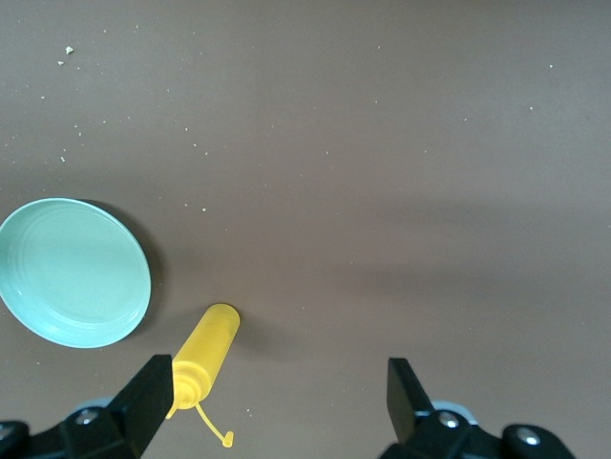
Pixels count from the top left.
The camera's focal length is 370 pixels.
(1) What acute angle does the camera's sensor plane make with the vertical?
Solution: 75°
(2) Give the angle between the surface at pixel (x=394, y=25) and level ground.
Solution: 0°
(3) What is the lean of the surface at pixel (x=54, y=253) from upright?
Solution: 87°
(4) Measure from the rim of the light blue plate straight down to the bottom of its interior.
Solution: 0.8 inches
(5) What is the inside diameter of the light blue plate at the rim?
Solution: 7.5 inches
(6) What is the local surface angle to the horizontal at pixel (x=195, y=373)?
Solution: 74°
